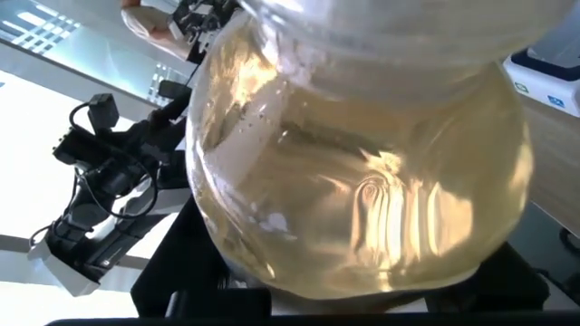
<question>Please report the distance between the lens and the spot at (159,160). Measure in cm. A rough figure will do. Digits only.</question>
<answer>54</answer>
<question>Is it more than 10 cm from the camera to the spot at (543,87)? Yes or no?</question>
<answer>Yes</answer>
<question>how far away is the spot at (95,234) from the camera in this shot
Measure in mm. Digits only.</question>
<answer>601</answer>
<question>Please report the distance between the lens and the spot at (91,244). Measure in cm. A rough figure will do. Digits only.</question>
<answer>60</answer>
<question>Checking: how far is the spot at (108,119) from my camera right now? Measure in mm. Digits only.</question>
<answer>531</answer>
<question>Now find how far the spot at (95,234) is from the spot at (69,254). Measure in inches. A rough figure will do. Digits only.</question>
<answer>3</answer>
